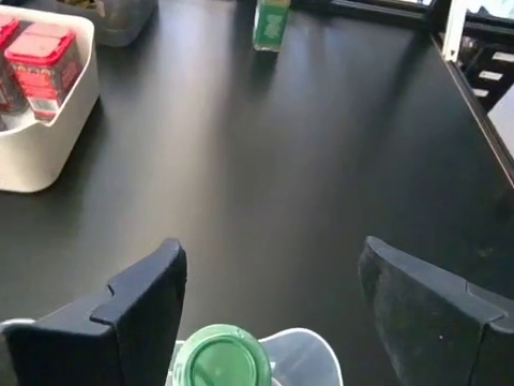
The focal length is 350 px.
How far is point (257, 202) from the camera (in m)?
0.36
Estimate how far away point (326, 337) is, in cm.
28.2
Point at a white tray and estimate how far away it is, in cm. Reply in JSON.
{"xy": [18, 164], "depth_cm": 29.7}
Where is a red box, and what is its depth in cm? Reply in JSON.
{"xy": [42, 55], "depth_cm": 32.6}
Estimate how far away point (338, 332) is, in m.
0.28
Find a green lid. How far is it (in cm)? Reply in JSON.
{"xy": [221, 359], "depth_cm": 15.7}
